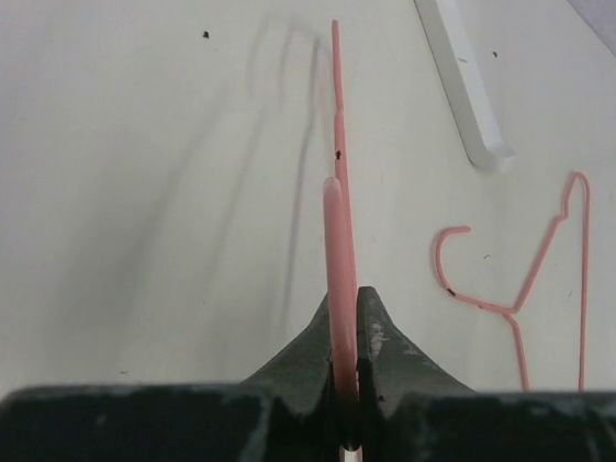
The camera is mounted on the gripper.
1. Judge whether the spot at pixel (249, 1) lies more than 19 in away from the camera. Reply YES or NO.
NO
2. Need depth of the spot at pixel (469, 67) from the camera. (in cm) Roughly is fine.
~38 cm
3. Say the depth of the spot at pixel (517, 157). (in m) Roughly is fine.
~0.44 m
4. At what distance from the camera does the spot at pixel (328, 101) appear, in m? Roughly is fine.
~0.31 m
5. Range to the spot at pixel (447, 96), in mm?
~389 mm
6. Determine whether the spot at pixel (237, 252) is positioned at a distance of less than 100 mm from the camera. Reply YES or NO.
NO
